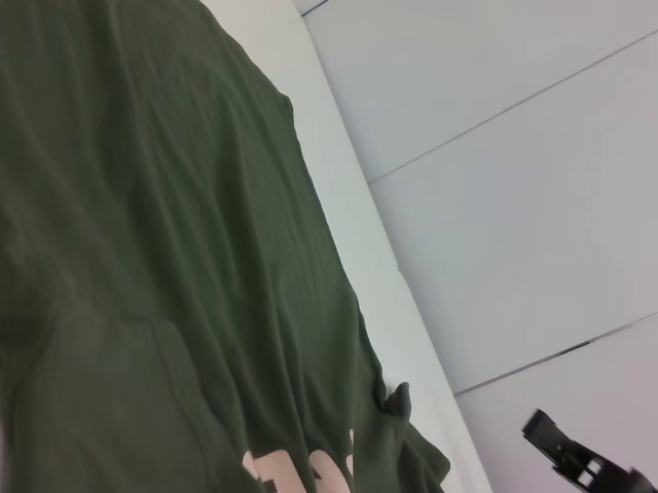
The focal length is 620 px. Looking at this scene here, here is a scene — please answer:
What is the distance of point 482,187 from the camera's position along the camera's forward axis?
992 millimetres

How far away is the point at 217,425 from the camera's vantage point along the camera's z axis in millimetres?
297

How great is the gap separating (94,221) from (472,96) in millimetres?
855

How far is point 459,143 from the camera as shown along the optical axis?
102.7 centimetres

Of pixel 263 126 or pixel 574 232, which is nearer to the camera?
pixel 263 126

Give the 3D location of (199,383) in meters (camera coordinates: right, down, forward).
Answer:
(-0.059, 0.065, 0.305)

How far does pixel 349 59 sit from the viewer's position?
115.8 centimetres

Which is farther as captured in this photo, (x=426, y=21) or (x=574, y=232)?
(x=426, y=21)

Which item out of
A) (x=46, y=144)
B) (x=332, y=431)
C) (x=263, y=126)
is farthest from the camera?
(x=263, y=126)

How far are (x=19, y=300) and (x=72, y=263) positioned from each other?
0.173 feet

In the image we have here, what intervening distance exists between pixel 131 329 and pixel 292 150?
0.443 meters

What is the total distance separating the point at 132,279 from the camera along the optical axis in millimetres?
301

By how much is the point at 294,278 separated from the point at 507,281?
0.527 m

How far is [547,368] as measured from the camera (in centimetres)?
88.7

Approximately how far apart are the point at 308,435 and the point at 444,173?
722 millimetres

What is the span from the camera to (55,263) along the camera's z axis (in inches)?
9.03

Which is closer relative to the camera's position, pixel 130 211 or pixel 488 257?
pixel 130 211

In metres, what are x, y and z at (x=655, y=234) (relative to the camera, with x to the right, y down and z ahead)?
(0.460, -0.022, 0.873)

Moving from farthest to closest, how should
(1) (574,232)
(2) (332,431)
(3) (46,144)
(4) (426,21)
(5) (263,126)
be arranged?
(4) (426,21), (1) (574,232), (5) (263,126), (2) (332,431), (3) (46,144)

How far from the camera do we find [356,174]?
3.292 ft

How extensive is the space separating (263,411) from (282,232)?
217 mm

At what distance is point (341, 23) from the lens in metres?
1.180

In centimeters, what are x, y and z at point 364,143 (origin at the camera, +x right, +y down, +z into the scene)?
(7.5, -19.0, 110.4)
